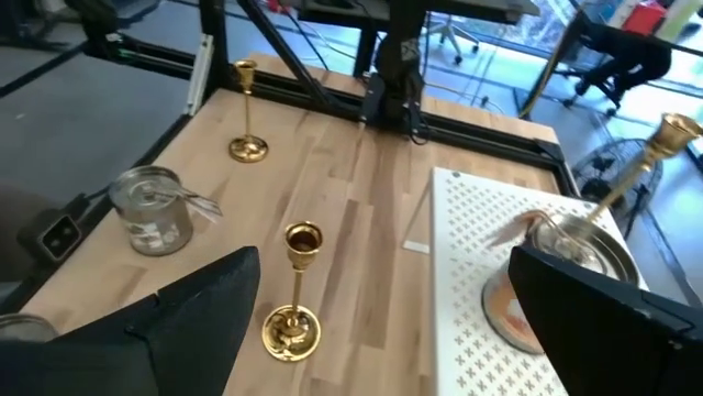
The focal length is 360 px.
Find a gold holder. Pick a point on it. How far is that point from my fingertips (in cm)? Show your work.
Where the fingertips would meet: at (392, 258), depth ≈ 10.9 cm
Gold holder: at (247, 146), depth ≈ 61.3 cm
Ahead = object depth − fingertip depth = 61.3 − 10.9 = 50.4 cm
Right of the fingertips ≈ -20.2 cm
Down from the fingertips ≈ -10.6 cm
Straight-line distance = √(ahead² + right² + down²) = √(50.4² + (-20.2)² + (-10.6)²) = 55.3 cm
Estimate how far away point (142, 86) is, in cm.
206.2
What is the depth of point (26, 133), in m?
1.655
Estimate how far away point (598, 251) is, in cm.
26.4
